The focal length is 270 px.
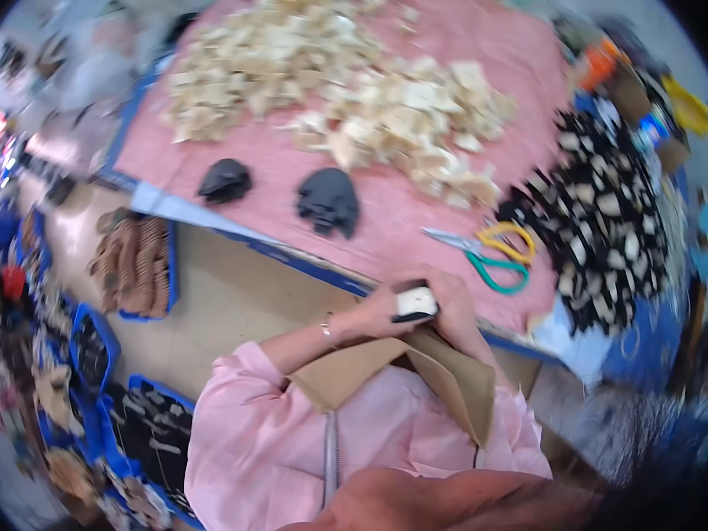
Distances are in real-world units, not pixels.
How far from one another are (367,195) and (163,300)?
1.030m

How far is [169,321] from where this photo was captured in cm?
109.3

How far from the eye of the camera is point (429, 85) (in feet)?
1.081

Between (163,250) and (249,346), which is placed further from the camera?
(163,250)

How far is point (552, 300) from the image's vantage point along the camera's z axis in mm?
367

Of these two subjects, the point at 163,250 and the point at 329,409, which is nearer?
the point at 329,409

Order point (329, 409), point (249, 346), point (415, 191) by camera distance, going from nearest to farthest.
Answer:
point (329, 409)
point (249, 346)
point (415, 191)

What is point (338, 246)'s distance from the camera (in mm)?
418

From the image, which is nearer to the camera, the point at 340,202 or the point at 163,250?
the point at 340,202

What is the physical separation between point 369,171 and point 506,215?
0.776ft

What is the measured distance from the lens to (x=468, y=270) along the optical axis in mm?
394

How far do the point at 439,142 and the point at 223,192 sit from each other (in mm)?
357

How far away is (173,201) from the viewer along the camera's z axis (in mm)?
439

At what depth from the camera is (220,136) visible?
44.1cm

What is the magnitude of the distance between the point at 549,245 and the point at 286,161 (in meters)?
0.478

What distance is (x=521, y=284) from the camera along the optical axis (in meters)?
0.379

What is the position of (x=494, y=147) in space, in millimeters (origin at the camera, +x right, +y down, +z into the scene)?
(247, -204, 396)

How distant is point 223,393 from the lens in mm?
262

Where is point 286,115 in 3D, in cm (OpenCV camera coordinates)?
(-12.2, -27.9, 43.8)

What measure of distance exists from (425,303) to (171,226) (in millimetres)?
1138

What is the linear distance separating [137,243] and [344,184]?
98.8cm

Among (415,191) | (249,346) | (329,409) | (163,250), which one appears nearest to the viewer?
(329,409)

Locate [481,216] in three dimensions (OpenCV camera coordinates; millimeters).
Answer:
(203, -77, 394)
